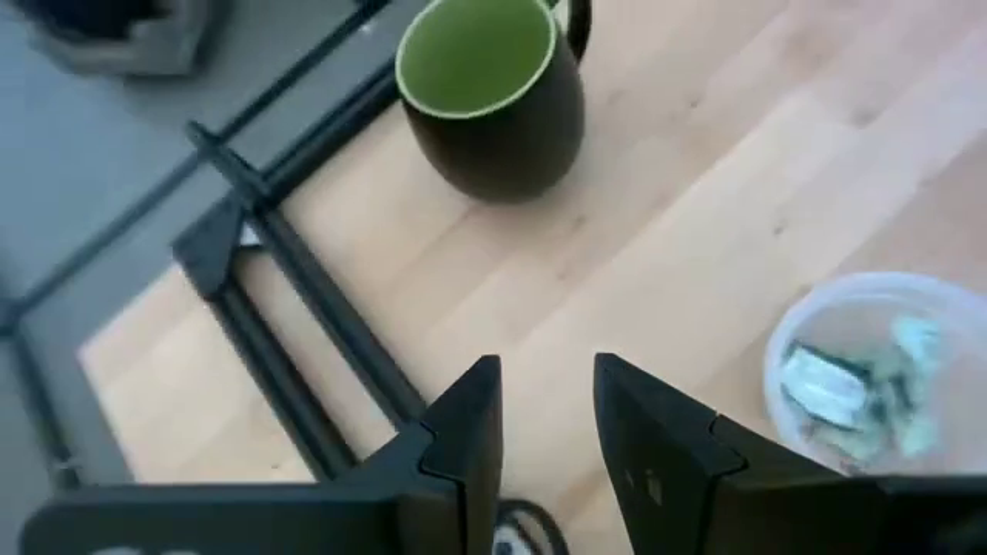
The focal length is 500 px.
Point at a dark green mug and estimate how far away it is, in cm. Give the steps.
Pixel: (488, 59)
Opposite edges: (403, 100), (583, 100)
Apparent size = 583 − 403 = 180 px
True size ≈ 9.4 cm
Depth = focal length × true size ÷ apparent size = 500 × 9.4 ÷ 180 = 26.1 cm
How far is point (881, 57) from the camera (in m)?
0.290
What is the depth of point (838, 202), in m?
0.276
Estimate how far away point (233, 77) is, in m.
1.657
